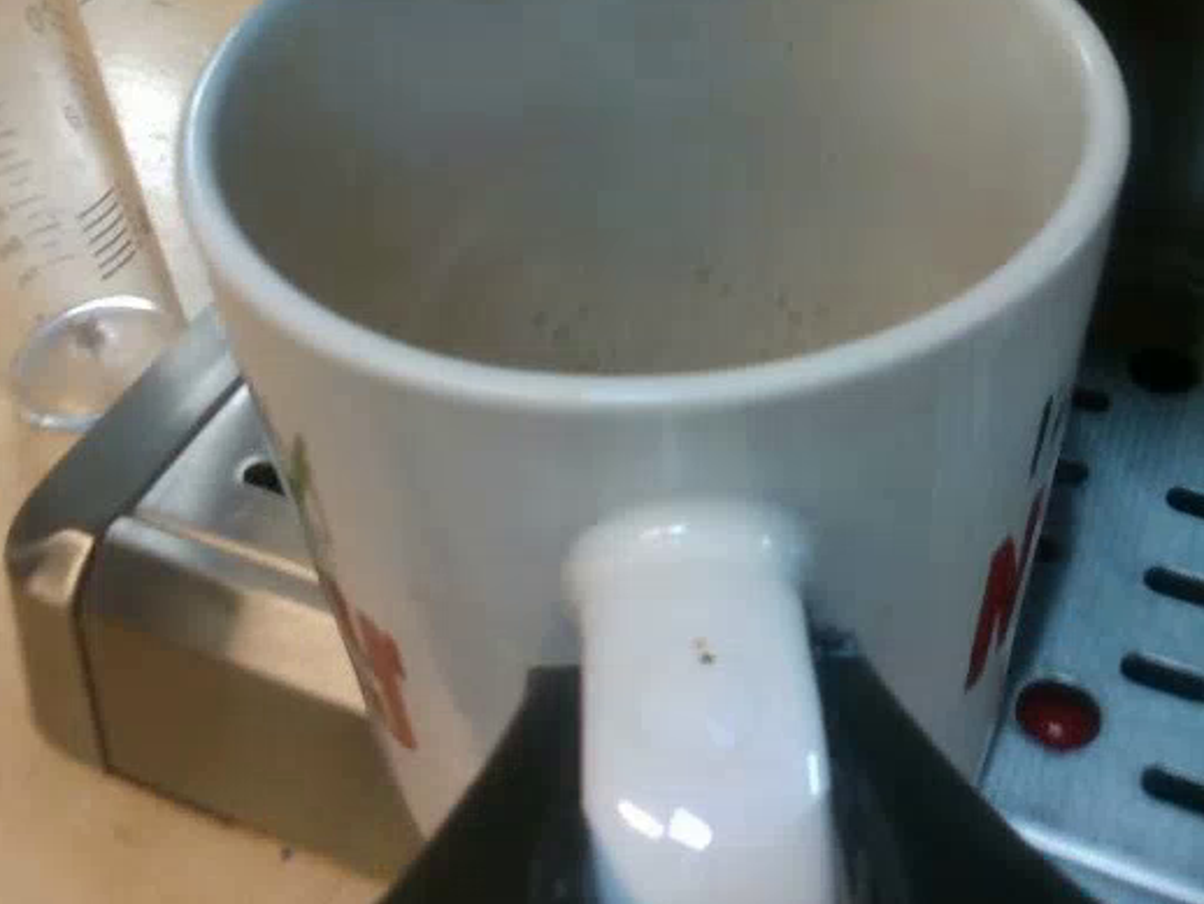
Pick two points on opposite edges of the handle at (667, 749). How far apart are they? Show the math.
Actual span ≈ 1.5 cm
Endpoints: (580, 762), (824, 728)
Span in pixels = sqrt((824 - 580)^2 + (762 - 728)^2) = 246 px
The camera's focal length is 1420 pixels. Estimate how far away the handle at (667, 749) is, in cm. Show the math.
Distance from the camera = focal length * actual span / span in pixels = 1420 * 1.5 / 246 = 8.7 cm
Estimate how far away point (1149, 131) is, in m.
0.225
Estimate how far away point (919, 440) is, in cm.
10.7
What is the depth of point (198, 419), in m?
0.231
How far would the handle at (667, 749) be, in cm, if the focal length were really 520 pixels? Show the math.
Distance from the camera = focal length * actual span / span in pixels = 520 * 1.5 / 246 = 3.2 cm
